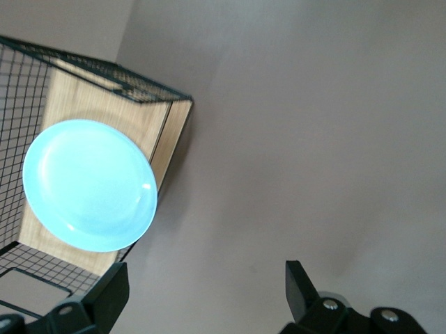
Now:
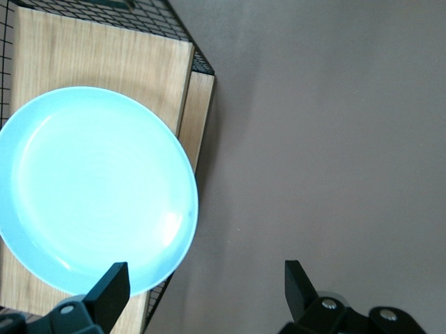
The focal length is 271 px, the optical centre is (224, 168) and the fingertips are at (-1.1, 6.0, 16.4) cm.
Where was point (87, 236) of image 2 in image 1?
[84, 209]
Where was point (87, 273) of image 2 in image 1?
[82, 232]
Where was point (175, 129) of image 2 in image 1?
[151, 154]
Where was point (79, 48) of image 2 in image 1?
[94, 92]
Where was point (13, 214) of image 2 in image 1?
[36, 188]
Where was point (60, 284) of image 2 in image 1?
[61, 235]
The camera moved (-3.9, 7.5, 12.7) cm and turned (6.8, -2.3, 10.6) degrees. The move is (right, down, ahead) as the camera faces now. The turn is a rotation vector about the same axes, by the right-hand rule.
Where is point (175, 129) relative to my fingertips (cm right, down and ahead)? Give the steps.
Match in image 1: (151, 154)
Lens distortion: small
Without the rotation = (151, 154) rotated by (-6.8, 2.3, -10.6) degrees = (164, 199)
Disparity in y = 199 - 129 = 70 px
Pixels from centre = 199 - 168 = 31 px
Depth = (focal length · move down - pixels from centre · move ahead) / disparity = (271 · 7.5 - 31 · 12.7) / 70 = (2032.5 - 393.7) / 70 = 1638.8 / 70 = 23.4 cm
Right of the camera = (x - centre x) · depth / focal length = (175 - 224) · 23.4 / 271 = -4.2 cm
Down from the camera = (y - centre y) · depth / focal length = (129 - 168) · 23.4 / 271 = -3.4 cm
Offset = (right, down, depth) - fingertips = (-4.2, -3.4, 23.4) - (-1.1, 6.0, 16.4) = (-3.1, -9.4, 7.0) cm
Would closing now pinch that exact spot? no
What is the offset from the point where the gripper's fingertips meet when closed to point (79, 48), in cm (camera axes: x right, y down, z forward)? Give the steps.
Match in image 1: (94, 92)
Lens distortion: small
Without the rotation = (94, 92) rotated by (-6.8, 2.3, -10.6) degrees = (101, 150)
Disparity in y = 150 - 48 = 102 px
Pixels from centre = 150 - 168 = -18 px
Depth = (focal length · move down - pixels from centre · move ahead) / disparity = (271 · 7.5 - (-18) · 12.7) / 102 = (2032.5 - (-228.6)) / 102 = 2261.1 / 102 = 22.2 cm
Right of the camera ≈ -12.1 cm
Down from the camera ≈ -10.0 cm
Offset = (right, down, depth) - fingertips = (-12.1, -10.0, 22.2) - (-1.1, 6.0, 16.4) = (-11.0, -16.0, 5.8) cm
Would closing now pinch that exact spot? no
